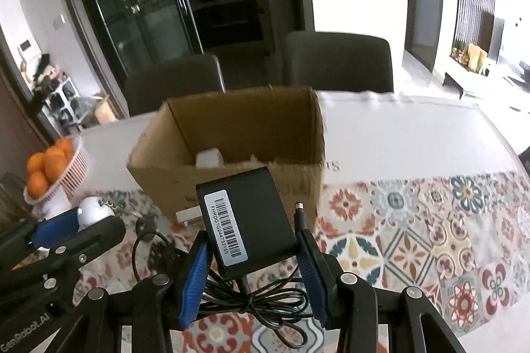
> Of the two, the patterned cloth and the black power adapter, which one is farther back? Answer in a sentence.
Between the black power adapter and the patterned cloth, the one that lies farther from the camera is the patterned cloth.
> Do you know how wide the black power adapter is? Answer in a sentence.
The physical width of the black power adapter comes out to 4.0 cm.
